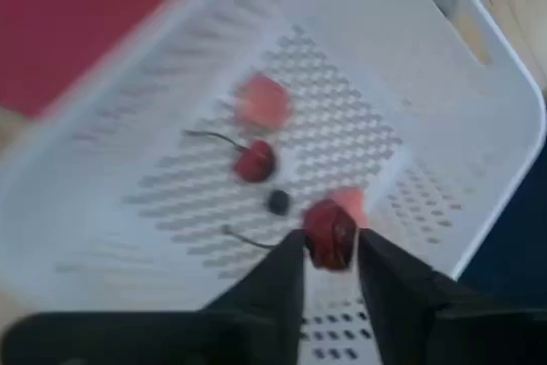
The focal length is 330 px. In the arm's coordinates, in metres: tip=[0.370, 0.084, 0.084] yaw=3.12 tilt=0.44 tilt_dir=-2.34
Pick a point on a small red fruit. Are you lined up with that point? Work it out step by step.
Small red fruit: pixel (328, 232)
Where the gripper would land: (331, 240)
Error right in the image: about -0.003 m
Error up in the image: about 0.003 m
Image right, in the arm's axes = (cos(yaw), sin(yaw)) = (cos(3.12), sin(3.12)) = (-1.000, 0.022)
Image up, in the arm's axes = (-sin(yaw), cos(yaw)) = (-0.022, -1.000)
Move = error right * image right + error up * image up = -0.003 * (-1.000, 0.022) + 0.003 * (-0.022, -1.000) = (0.003, -0.003) m
New position = tip + move = (0.370, 0.084) + (0.003, -0.003) = (0.373, 0.081) m
Distance to move = sqrt(0.003^2 + (-0.003)^2) = 0.004 m
Lined up (within 0.02 m)? 0.004 < 0.02, so yes
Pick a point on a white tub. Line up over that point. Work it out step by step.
White tub: pixel (501, 112)
Where the gripper would land: (331, 240)
Error right in the image: about 0.119 m
Error up in the image: about 0.056 m
Image right, in the arm's axes = (cos(yaw), sin(yaw)) = (cos(3.12), sin(3.12)) = (-1.000, 0.022)
Image up, in the arm's axes = (-sin(yaw), cos(yaw)) = (-0.022, -1.000)
Move = error right * image right + error up * image up = 0.119 * (-1.000, 0.022) + 0.056 * (-0.022, -1.000) = (-0.120, -0.053) m
New position = tip + move = (0.370, 0.084) + (-0.120, -0.053) = (0.250, 0.031) m
Distance to move = sqrt((-0.120)^2 + (-0.053)^2) = 0.131 m
Lined up already (within 0.02 m)? 0.131 >= 0.02, so no
